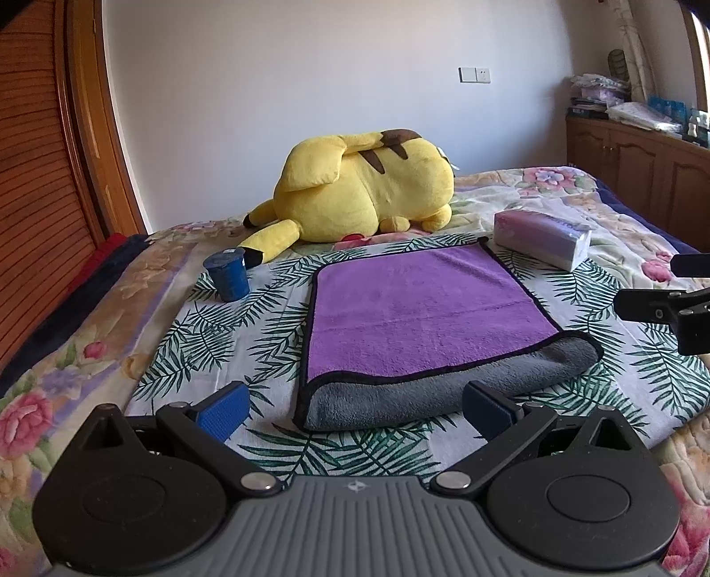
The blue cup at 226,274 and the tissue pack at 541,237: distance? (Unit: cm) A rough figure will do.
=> 45 cm
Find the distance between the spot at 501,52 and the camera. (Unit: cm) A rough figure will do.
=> 115 cm
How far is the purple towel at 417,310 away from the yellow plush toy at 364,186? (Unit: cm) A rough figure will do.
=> 33 cm
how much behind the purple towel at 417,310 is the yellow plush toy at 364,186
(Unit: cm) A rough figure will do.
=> 23 cm
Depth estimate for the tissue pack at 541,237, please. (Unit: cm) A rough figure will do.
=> 42 cm
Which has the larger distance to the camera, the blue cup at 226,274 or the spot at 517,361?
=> the blue cup at 226,274
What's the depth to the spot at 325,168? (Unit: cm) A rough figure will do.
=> 55 cm
